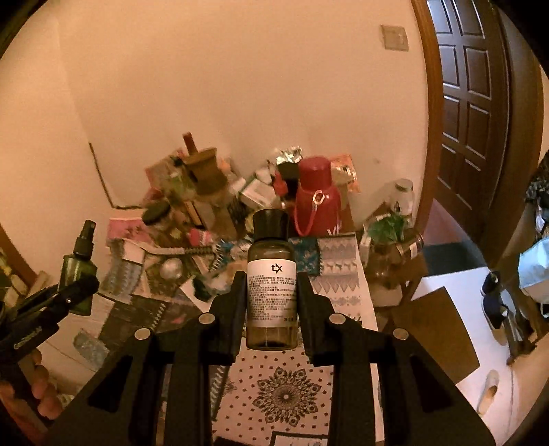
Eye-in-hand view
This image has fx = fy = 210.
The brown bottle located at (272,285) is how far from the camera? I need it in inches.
Roughly 4.0 in.

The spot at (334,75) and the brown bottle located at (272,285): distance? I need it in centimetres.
Roughly 64.3 cm.

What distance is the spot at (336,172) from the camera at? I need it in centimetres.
Roughly 59.8 cm.

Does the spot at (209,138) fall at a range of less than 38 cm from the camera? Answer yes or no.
No.

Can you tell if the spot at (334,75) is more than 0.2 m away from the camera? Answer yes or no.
Yes.

